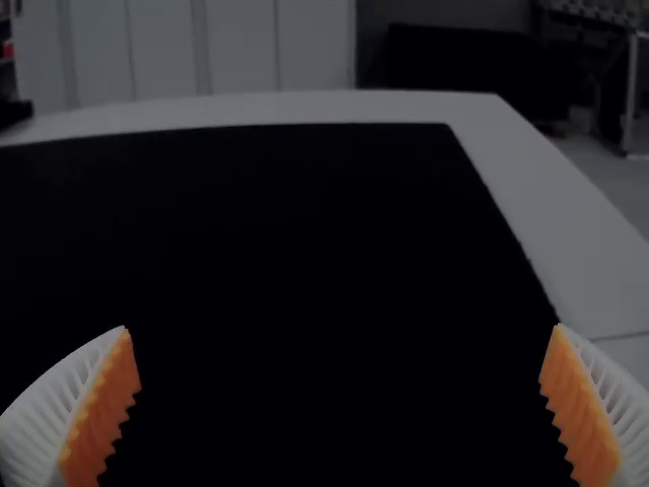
- What's the range from the camera to the spot at (26, 49) in metres? Reply in plain English.
- Its depth is about 2.96m.
- Work out whether the spot at (268, 31) or the spot at (497, 136) is the more distant one. Reply in plain English.
- That would be the spot at (268, 31).
- What depth does the camera see the spot at (198, 24) at in metres? Reply in plain English.
- Its depth is about 3.30m.
- What distance separates the spot at (232, 69) from the camera in metres? Reply in plain English.
- Roughly 3.49m from the viewpoint.
- How far off is the spot at (198, 24) from the spot at (268, 31) in metres? Reply in plain English.
- approx 0.47m
- Estimate how far from the lens the spot at (118, 92) is. (in metres) Reply in plain English.
- Maybe 3.56m.
